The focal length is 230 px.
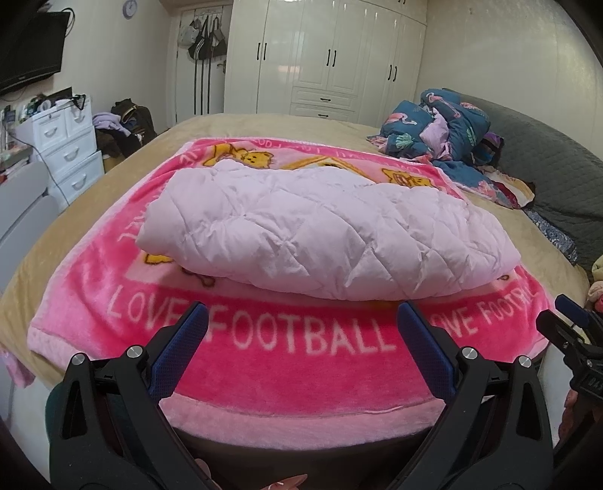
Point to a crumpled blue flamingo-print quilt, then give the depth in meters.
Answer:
(444, 124), 1.003 meters

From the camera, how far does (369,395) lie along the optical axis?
0.650 feet

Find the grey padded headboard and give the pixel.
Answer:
(546, 166)

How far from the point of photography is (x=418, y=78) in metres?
2.230

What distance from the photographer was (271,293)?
0.294 m

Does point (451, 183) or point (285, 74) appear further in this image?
point (285, 74)

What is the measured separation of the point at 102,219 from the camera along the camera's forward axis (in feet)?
1.171

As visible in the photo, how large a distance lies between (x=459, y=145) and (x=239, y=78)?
7.739 feet

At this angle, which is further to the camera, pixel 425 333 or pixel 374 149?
pixel 374 149

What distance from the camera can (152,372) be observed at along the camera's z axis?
0.059 m

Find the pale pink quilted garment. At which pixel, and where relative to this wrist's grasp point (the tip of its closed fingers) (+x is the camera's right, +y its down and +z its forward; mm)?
(320, 234), offset (21, -41, 117)

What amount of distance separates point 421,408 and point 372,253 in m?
0.191

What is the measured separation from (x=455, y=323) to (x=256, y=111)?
9.186 ft

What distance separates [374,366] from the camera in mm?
227

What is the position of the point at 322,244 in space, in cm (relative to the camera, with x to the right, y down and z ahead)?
(2.2, 0.5, 24.4)

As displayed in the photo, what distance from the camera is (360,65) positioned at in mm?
2135

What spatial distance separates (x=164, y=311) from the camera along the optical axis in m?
0.240

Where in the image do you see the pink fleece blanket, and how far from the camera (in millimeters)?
(302, 373), 216 millimeters

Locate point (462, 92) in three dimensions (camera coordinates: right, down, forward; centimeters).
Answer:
(164.8, -150.2, 157.9)

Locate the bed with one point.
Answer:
(75,230)

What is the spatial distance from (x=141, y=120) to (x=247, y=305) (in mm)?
2274

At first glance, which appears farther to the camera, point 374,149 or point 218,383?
point 374,149
